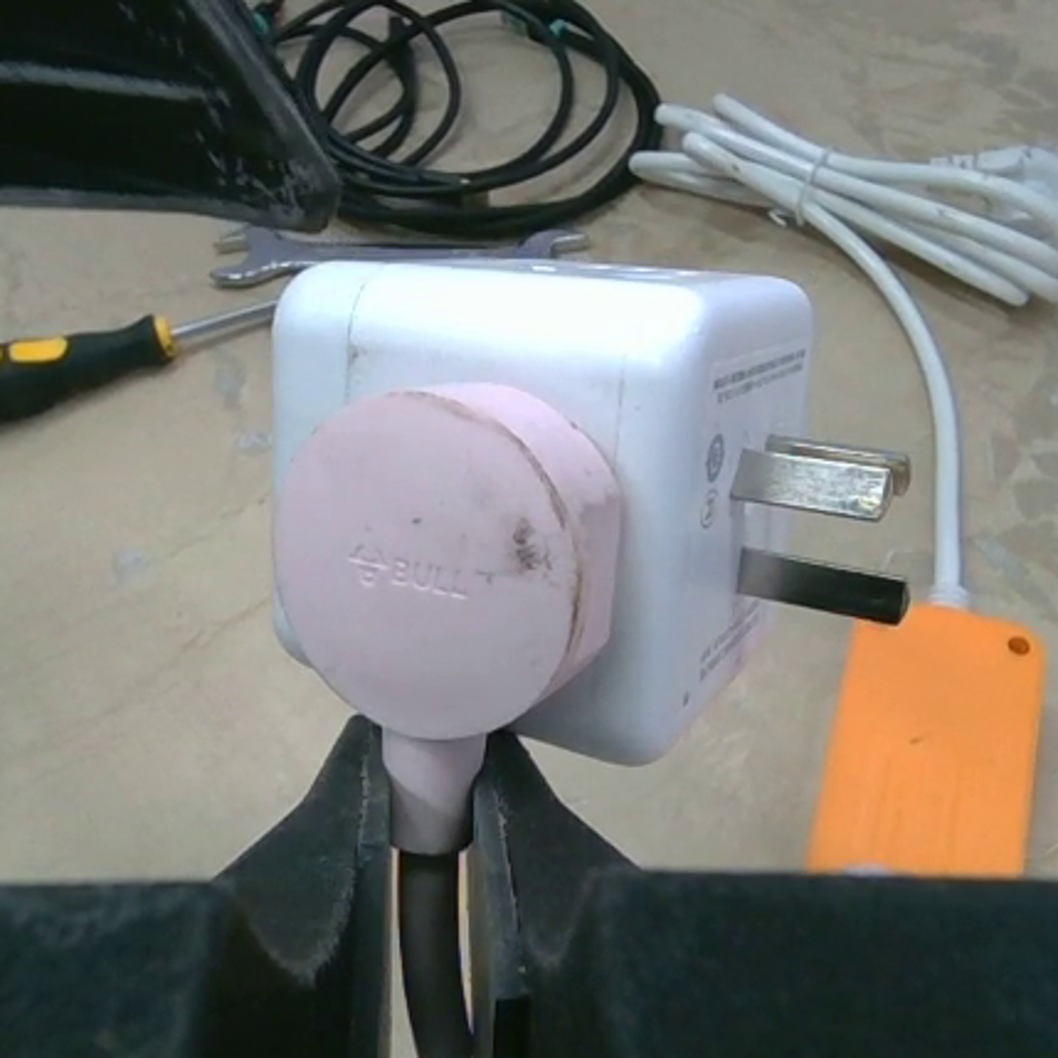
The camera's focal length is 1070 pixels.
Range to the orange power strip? 0.279 m
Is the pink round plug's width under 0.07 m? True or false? true
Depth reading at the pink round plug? 0.103 m
